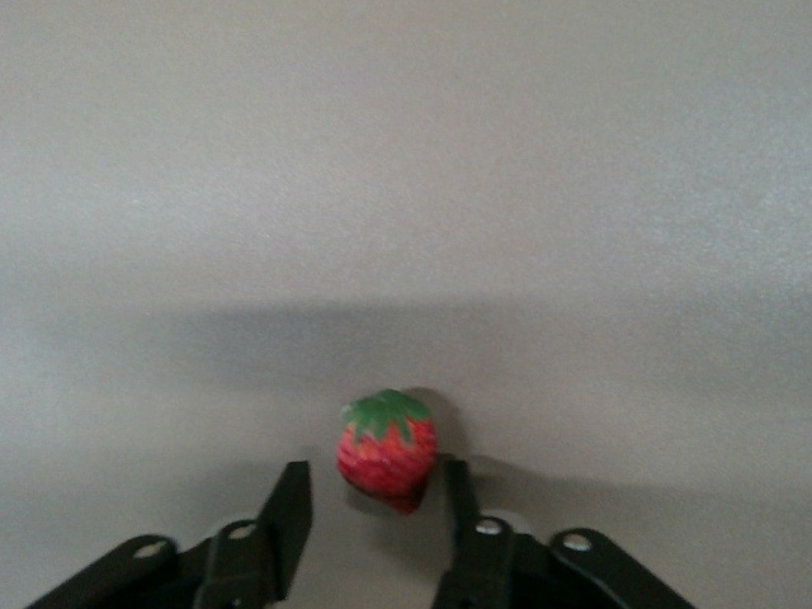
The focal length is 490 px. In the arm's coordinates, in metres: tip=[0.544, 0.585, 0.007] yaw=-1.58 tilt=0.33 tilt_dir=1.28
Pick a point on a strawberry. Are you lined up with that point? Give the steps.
Strawberry: pixel (387, 449)
Where the gripper would land: (376, 485)
Gap right in the image ≈ 0.011 m
Gap up in the image ≈ 0.018 m
Image right, in the arm's axes = (cos(yaw), sin(yaw)) = (cos(-1.58), sin(-1.58)) = (-0.009, -1.000)
Image up, in the arm's axes = (-sin(yaw), cos(yaw)) = (1.000, -0.009)
Move = gap right × image right + gap up × image up = 0.011 × (-0.009, -1.000) + 0.018 × (1.000, -0.009) = (0.018, -0.011) m
Goal = tip + move = (0.544, 0.585) + (0.018, -0.011) = (0.562, 0.574) m
Length of the move = √(0.018² + (-0.011)²) = 0.021 m
Lined up (within 0.02 m)? 0.021 ≥ 0.02, so no
